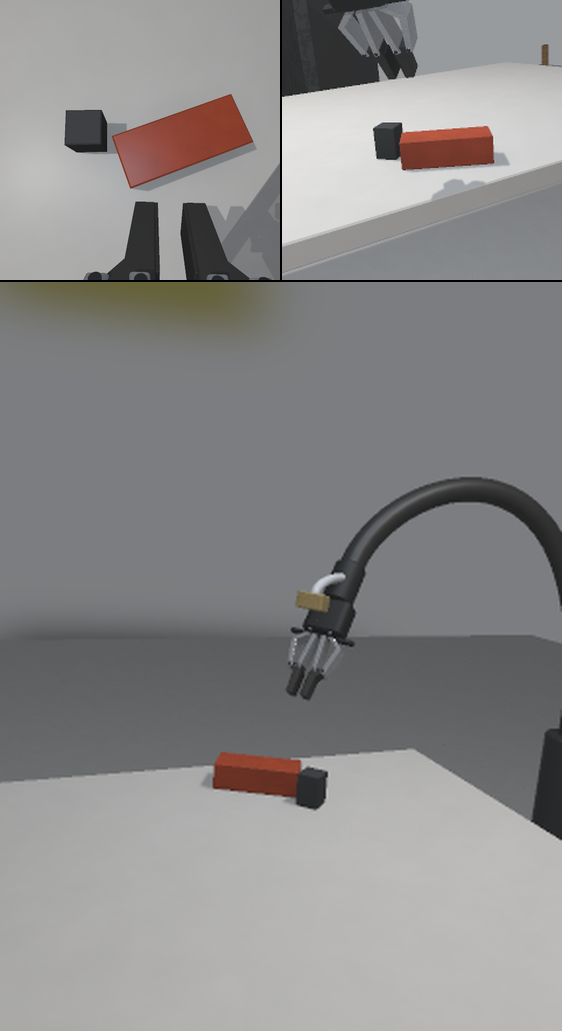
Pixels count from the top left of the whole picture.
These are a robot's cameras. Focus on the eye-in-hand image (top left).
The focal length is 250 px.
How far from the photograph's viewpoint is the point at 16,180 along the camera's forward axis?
25.7cm

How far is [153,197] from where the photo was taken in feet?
0.839

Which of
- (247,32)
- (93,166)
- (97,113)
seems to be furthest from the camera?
(247,32)

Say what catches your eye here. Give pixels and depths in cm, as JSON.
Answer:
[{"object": "block", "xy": [180, 140], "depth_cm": 22.7}]

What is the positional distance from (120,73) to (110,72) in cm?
1.1

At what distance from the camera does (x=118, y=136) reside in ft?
0.745

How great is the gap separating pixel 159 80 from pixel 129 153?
0.336ft

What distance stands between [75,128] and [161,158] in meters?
0.081

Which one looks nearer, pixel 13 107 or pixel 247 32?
pixel 13 107

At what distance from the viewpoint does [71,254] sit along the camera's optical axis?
244 millimetres

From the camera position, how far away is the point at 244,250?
0.901m

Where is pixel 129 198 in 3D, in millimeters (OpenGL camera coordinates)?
(-11, -60, -255)

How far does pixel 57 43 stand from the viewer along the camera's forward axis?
287 mm

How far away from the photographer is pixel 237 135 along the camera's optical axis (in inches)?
9.03

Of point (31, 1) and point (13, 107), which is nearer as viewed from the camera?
point (13, 107)

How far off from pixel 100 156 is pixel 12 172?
9.1cm

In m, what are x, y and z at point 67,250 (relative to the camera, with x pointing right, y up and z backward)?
(-0.071, -0.108, -0.245)

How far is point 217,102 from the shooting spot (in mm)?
235
